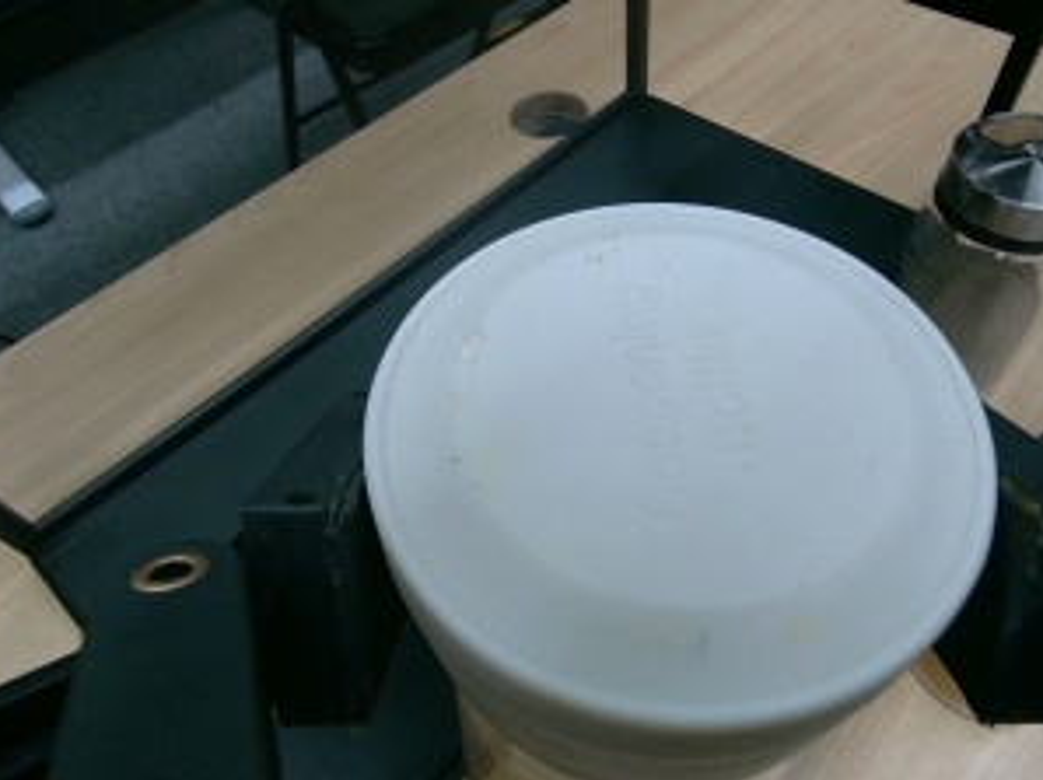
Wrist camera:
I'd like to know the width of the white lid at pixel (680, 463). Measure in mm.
65 millimeters
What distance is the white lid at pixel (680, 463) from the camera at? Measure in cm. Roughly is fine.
8 centimeters
